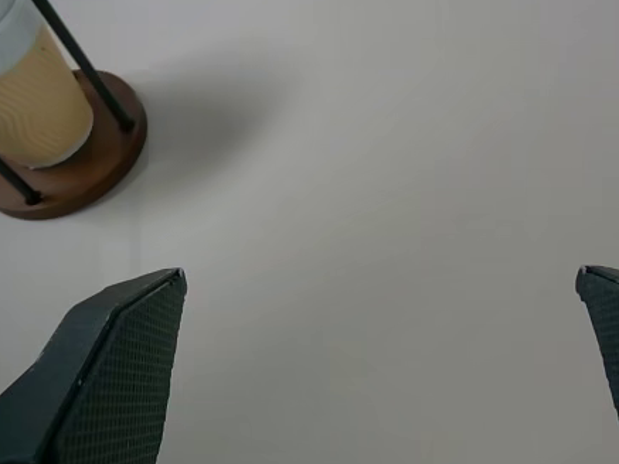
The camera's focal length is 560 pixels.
the surface at <325, 119> depth (from camera): 30.9 centimetres
the surface at <91, 402> depth: 6.5 centimetres
the surface at <82, 109> depth (from camera): 30.4 centimetres
the surface at <303, 123> distance to camera: 30.9 centimetres
the surface at <155, 94> observed depth: 33.6 centimetres
